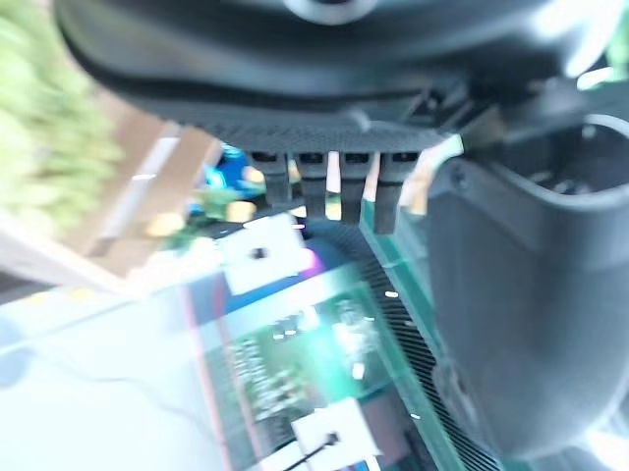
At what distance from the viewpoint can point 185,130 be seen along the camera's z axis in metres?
0.406

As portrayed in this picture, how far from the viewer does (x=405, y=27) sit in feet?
0.143

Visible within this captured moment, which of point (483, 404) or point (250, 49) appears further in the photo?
point (483, 404)

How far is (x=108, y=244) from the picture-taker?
33.0 centimetres

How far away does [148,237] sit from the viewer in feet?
1.100

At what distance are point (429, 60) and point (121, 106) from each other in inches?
18.78

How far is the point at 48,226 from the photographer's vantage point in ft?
0.968

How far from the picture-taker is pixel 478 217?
2.64 inches

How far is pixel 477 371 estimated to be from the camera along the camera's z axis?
0.091 metres

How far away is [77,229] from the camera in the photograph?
32.8cm

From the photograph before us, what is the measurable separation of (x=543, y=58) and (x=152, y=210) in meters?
0.385

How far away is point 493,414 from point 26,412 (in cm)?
152.1

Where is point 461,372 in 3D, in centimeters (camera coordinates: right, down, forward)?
(4.4, 4.3, 9.8)

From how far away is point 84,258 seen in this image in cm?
32.0

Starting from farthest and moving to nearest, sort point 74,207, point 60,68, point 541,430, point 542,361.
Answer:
point 74,207
point 60,68
point 541,430
point 542,361

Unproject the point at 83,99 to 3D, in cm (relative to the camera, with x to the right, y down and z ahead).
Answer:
(-23.3, -13.6, 28.5)

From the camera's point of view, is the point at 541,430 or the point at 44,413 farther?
the point at 44,413

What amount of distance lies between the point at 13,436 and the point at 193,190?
4.027 ft

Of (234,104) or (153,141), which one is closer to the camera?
(234,104)

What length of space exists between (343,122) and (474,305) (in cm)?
5.8

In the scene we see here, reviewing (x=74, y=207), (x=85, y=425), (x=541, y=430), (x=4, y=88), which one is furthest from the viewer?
(x=85, y=425)

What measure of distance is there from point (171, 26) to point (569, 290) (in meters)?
0.083

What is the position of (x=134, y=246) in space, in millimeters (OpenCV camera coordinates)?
(-216, 5, 332)
